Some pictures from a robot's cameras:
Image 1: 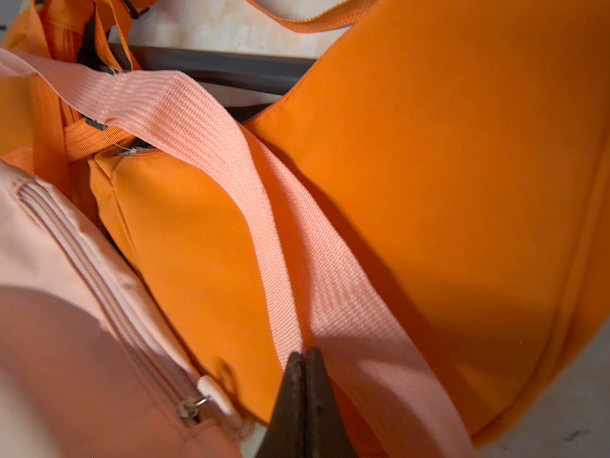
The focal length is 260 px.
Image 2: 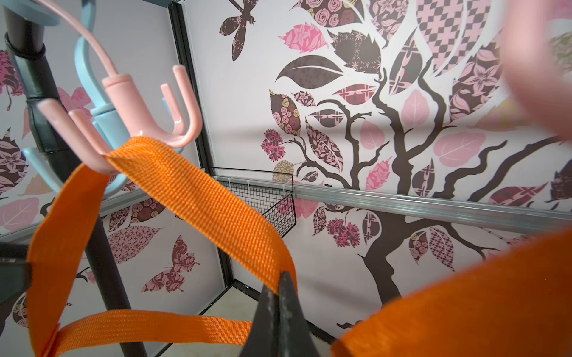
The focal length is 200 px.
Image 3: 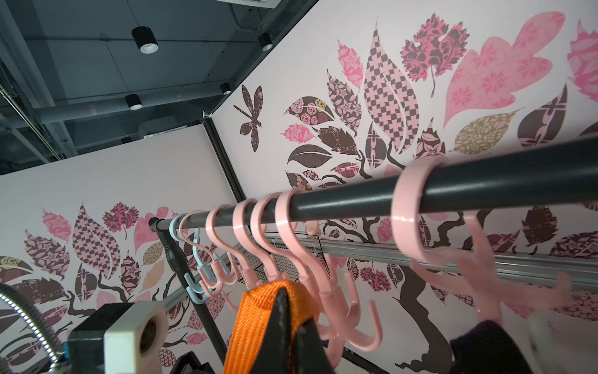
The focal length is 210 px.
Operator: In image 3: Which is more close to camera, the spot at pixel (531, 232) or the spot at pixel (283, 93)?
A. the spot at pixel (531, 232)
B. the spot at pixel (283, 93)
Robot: A
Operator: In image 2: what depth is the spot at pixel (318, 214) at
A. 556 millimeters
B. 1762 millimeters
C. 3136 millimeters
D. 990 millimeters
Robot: A
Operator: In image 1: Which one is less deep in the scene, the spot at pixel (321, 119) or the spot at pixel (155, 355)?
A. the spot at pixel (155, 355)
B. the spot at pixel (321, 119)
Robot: B
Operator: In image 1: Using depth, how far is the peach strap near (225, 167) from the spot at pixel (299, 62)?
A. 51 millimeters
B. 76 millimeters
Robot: B
